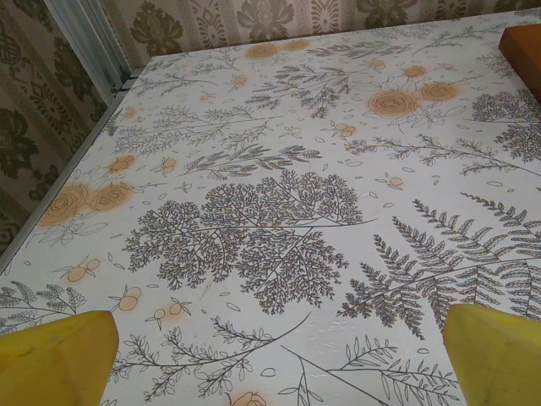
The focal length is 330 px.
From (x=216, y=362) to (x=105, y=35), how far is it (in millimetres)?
424

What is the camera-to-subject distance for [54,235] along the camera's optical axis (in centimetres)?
23.7

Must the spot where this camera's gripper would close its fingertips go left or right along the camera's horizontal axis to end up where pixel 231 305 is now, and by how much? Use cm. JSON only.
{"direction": "left", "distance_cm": 2.5}

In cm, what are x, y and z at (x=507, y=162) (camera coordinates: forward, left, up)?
(21.4, -15.4, 2.7)

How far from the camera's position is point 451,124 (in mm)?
248

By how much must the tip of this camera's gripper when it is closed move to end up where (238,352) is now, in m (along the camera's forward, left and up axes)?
(0.068, 0.019, -0.039)

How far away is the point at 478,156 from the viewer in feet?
0.731

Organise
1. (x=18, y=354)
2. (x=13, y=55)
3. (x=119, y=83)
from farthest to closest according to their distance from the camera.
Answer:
(x=119, y=83)
(x=13, y=55)
(x=18, y=354)

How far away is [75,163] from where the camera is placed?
11.64 inches

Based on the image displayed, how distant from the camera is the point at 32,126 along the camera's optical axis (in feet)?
1.120

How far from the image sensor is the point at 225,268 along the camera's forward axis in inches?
7.70

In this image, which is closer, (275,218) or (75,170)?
(275,218)

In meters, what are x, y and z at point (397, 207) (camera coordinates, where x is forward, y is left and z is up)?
(0.205, -0.077, -0.003)

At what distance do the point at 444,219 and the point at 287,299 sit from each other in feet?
0.341

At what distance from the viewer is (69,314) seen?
0.191 meters

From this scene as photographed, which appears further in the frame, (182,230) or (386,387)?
(182,230)

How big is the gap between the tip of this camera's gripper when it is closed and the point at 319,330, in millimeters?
78

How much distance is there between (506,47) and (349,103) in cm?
15.2

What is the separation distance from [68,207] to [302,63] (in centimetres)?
26.3

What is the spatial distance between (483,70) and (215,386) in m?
0.325

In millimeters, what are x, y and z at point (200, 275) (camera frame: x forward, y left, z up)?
(195, 43, -43)

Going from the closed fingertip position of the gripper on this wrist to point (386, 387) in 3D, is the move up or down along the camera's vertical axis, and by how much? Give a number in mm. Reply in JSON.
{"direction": "down", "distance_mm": 46}

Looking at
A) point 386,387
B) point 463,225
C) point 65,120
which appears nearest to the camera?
point 386,387

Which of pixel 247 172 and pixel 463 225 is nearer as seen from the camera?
pixel 463 225

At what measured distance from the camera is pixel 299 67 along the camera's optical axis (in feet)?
1.131

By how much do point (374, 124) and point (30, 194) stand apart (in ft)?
1.120

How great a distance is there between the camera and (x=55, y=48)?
1.226 feet
